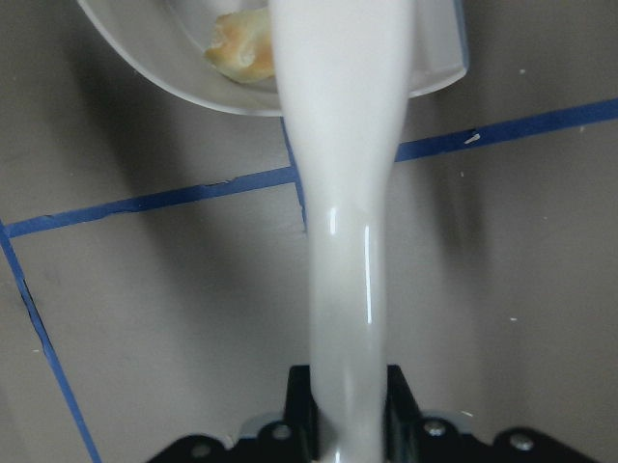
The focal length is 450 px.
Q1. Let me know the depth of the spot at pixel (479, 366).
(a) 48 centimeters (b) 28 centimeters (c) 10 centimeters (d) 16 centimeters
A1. (b)

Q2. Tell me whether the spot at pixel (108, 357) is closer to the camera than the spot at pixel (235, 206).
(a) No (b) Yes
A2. (a)

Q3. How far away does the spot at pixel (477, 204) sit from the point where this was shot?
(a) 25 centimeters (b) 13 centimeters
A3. (a)

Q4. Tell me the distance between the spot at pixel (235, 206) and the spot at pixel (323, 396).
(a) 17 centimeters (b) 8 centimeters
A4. (a)

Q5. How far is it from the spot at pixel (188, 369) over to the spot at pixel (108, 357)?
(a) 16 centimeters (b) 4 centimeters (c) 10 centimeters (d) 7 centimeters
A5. (d)

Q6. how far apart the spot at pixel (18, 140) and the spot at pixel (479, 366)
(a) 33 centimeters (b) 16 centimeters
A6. (a)

